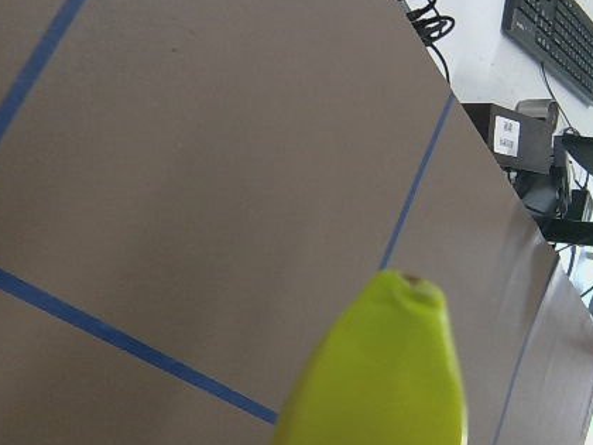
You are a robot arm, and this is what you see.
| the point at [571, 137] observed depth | 36 inches |
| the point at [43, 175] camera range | 15 inches |
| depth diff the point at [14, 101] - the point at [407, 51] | -11 inches |
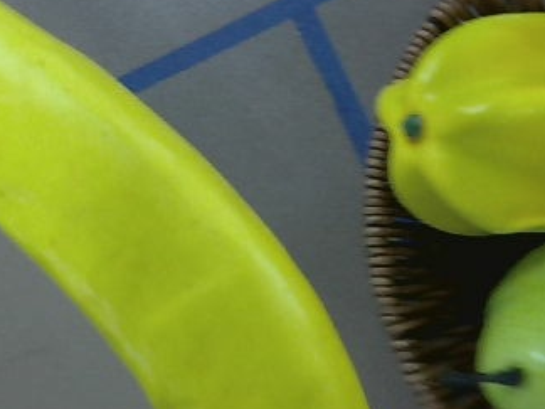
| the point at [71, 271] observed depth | 6 inches |
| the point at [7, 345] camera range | 13 inches |
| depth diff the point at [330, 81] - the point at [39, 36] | 7 inches |
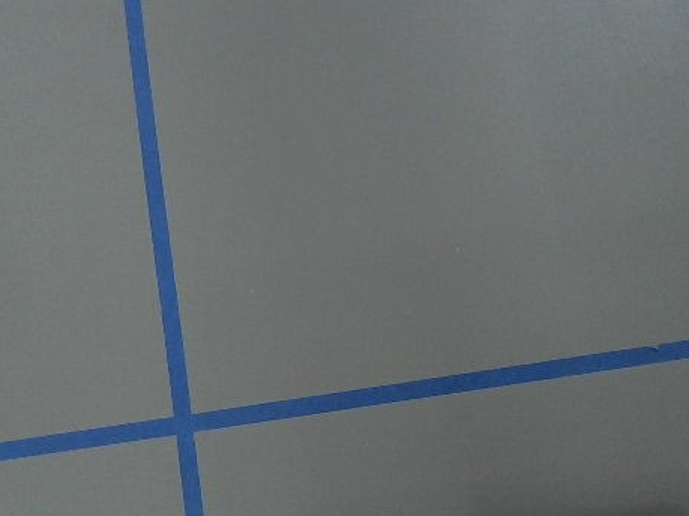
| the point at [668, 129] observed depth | 16 inches |
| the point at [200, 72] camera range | 16 inches |
